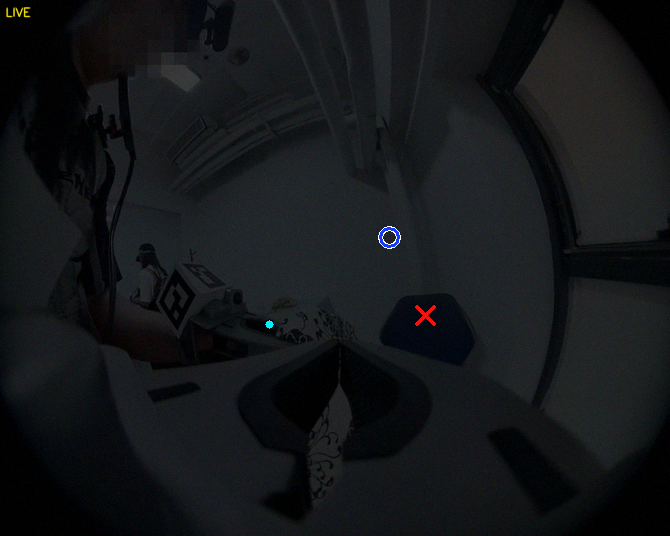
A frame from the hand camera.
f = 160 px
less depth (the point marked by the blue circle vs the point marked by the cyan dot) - The point marked by the cyan dot
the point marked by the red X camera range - 69 cm
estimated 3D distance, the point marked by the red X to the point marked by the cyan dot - 73 cm
